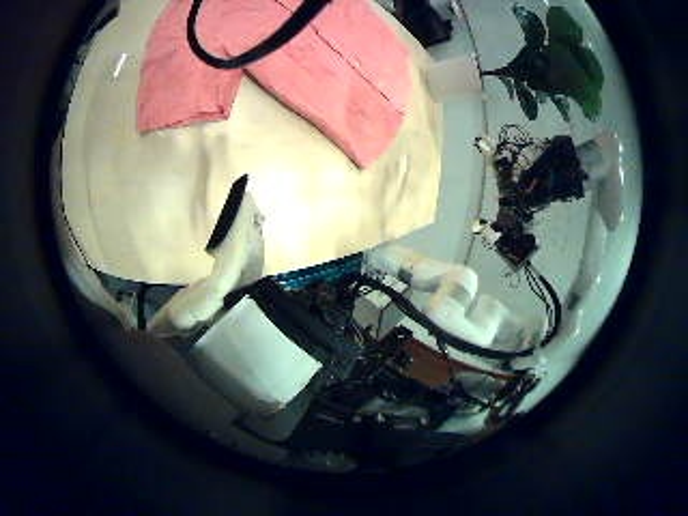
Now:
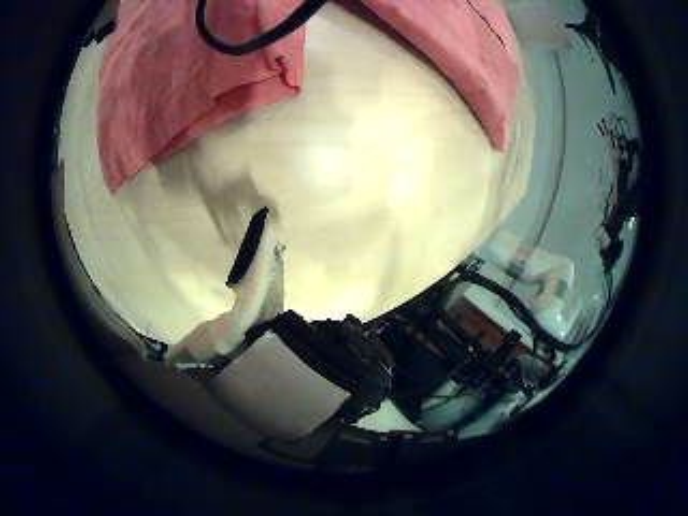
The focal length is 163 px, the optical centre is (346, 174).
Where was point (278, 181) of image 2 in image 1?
[210, 150]
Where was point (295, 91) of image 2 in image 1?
[225, 117]
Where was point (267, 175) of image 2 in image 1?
[207, 146]
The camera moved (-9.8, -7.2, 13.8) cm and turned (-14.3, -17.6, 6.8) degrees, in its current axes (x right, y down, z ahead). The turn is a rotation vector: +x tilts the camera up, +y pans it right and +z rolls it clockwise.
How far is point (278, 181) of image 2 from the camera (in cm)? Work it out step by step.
Match in image 1: (210, 150)
Lens distortion: too large to triangulate
Estimated depth ≈ 9.3 cm
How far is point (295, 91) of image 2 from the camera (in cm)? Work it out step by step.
Match in image 1: (225, 117)
Lens distortion: too large to triangulate
Estimated depth ≈ 8.0 cm
